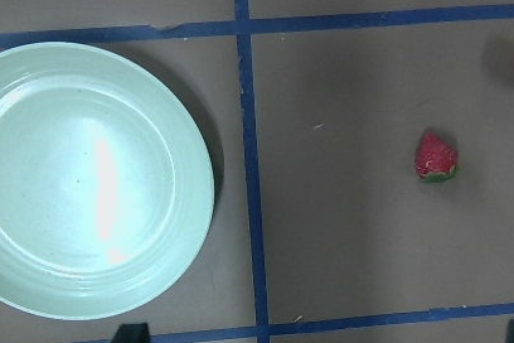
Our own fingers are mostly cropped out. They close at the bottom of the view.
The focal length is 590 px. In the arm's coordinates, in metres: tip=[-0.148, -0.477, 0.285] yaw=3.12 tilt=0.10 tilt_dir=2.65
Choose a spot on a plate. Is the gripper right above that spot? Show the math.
Plate: pixel (66, 174)
Spot straight below the gripper: (272, 146)
Offset right in the picture ≈ -0.150 m
Offset up in the picture ≈ -0.014 m
Picture right, in the arm's axes = (cos(yaw), sin(yaw)) = (cos(3.12), sin(3.12)) = (-1.000, 0.022)
Picture up, in the arm's axes = (-sin(yaw), cos(yaw)) = (-0.022, -1.000)
Move = offset right * picture right + offset up * picture up = -0.150 * (-1.000, 0.022) + (-0.014) * (-0.022, -1.000) = (0.150, 0.011) m
Target = tip + move = (-0.148, -0.477) + (0.150, 0.011) = (0.002, -0.466) m
Length of the move = sqrt(0.150^2 + 0.011^2) = 0.150 m
Lined up (within 0.02 m)? 0.150 >= 0.02, so no
